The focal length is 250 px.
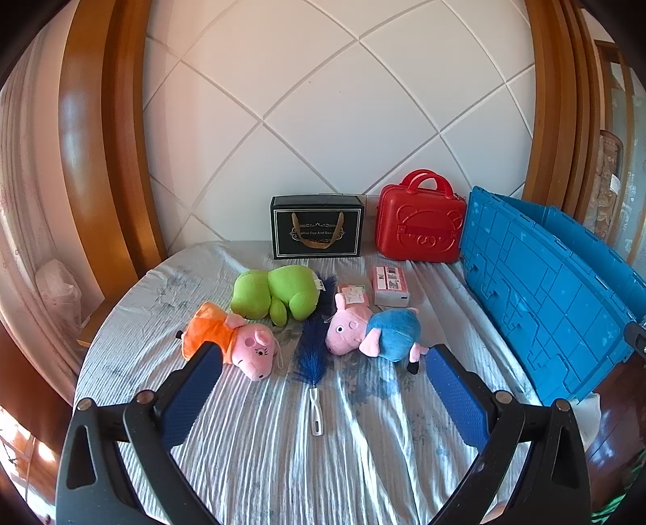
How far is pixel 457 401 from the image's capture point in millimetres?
75

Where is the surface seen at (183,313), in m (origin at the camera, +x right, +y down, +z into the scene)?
(-0.359, 0.103, 0.571)

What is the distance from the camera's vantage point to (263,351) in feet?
1.440

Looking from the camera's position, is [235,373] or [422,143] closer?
[235,373]

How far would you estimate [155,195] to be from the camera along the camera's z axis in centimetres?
77.0

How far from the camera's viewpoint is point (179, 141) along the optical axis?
673 millimetres

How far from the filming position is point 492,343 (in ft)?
1.583

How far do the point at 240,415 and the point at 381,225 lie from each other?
0.647 metres

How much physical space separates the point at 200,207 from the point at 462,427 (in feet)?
3.127

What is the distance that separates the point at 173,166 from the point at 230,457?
89.0 centimetres

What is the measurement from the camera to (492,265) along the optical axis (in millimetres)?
500

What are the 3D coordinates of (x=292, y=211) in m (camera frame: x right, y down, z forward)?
(-0.085, -0.181, 0.708)

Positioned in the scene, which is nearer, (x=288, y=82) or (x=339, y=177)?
(x=288, y=82)

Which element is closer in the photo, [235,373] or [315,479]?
[315,479]

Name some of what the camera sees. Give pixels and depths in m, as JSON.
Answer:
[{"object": "blue-bodied pig", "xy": [376, 331], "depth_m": 0.459}]

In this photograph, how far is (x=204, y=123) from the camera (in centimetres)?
65.3

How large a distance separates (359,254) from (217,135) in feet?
2.088

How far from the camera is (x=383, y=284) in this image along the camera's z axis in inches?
24.54
